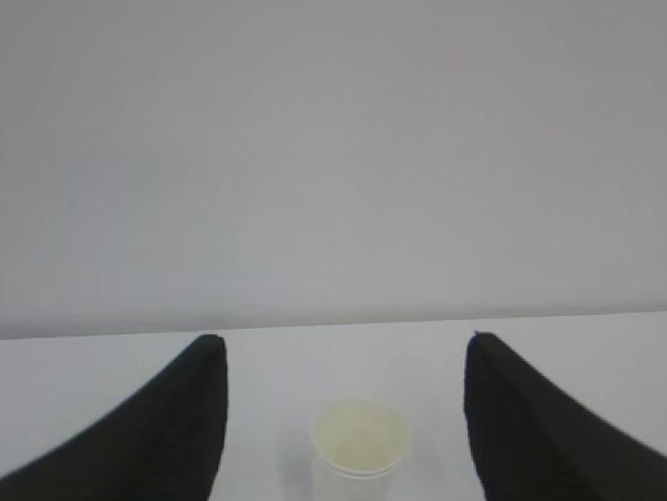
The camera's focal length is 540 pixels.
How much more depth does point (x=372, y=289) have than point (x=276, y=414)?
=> 12.8 cm.
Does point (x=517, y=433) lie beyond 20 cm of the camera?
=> No.
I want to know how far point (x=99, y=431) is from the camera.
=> 8.0 cm.
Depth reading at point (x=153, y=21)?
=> 45.3 cm.
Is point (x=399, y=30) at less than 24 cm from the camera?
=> No.
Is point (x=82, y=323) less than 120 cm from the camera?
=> Yes.
